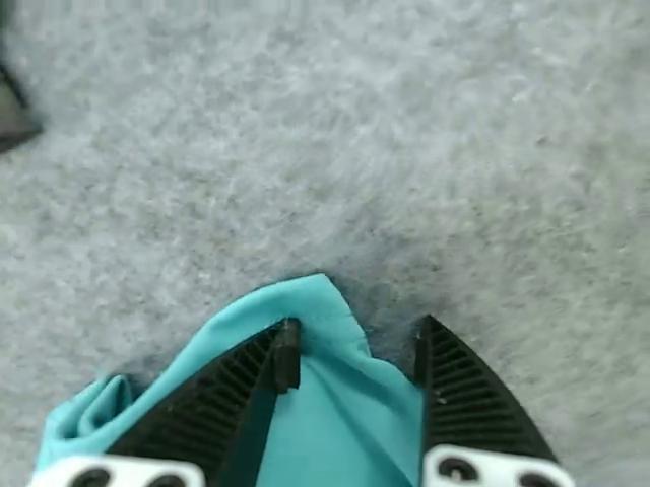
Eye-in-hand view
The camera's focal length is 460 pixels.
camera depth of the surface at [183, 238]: 111 mm
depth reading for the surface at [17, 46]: 93 mm
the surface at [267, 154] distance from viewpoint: 100 mm
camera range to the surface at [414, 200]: 103 mm
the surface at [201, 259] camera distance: 114 mm
